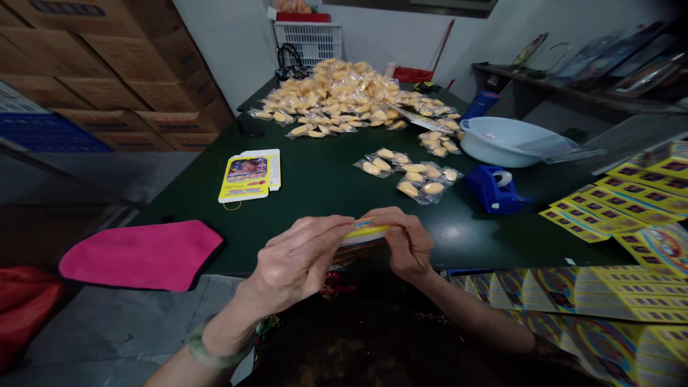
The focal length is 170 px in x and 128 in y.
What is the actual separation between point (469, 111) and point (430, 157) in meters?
0.358

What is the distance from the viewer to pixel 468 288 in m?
0.823

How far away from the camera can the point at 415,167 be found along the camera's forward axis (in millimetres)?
476

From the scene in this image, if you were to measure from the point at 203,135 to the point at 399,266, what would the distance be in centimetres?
197.8

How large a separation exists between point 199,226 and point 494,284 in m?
1.067

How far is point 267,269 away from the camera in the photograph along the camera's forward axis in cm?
12.3

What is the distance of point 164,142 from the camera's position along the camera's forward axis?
1.574 metres

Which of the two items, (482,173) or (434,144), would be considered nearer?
(482,173)

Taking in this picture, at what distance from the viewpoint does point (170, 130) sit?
1393 millimetres

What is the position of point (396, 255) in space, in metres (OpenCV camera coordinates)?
(0.055, 0.087, 0.175)

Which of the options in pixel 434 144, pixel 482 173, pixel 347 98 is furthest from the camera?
pixel 347 98

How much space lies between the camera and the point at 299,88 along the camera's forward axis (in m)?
0.753

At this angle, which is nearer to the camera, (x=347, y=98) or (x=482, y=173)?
(x=482, y=173)

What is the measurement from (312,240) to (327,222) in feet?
0.086

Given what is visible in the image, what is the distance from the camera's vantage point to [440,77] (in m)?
1.830

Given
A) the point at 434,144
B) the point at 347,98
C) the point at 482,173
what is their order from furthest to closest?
1. the point at 347,98
2. the point at 434,144
3. the point at 482,173

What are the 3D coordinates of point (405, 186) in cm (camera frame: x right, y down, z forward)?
(15.5, -1.5, 41.8)

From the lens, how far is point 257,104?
76.2cm

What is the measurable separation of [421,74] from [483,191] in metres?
1.810

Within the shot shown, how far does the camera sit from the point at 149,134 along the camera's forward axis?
146.7cm

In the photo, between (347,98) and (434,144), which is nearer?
(434,144)

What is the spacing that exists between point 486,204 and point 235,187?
23.23 inches

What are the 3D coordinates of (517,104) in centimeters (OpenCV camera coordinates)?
(161.7, -107.4, 157.0)
